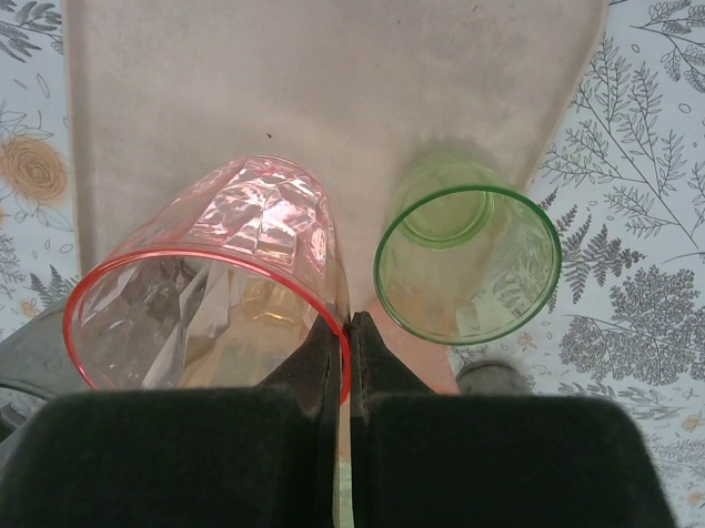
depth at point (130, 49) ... 241 mm
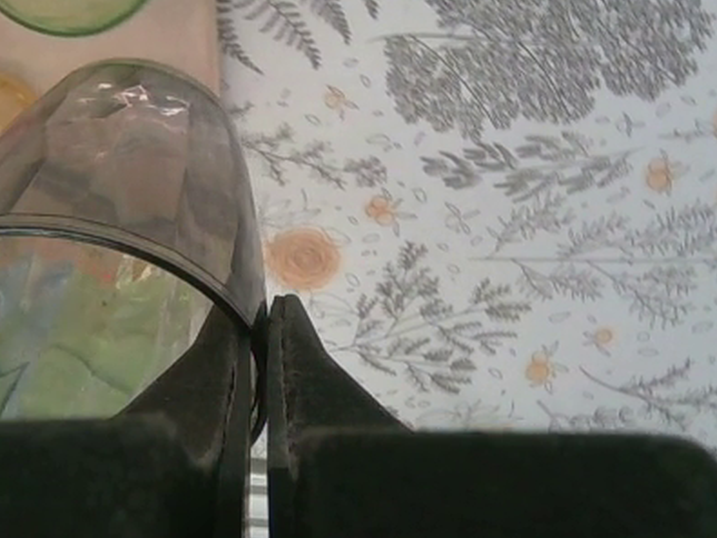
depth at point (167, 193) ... 136 mm
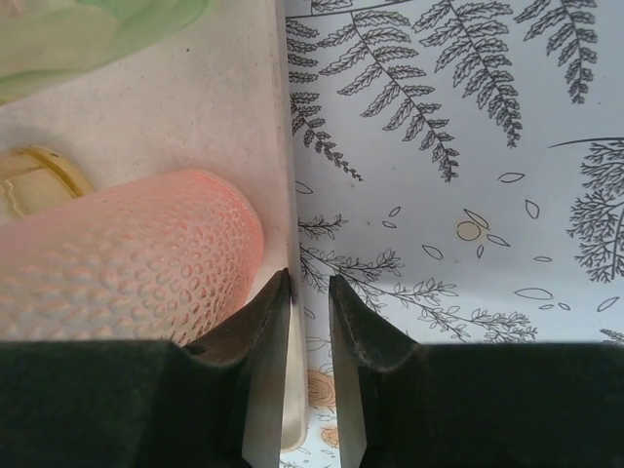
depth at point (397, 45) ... 105 mm
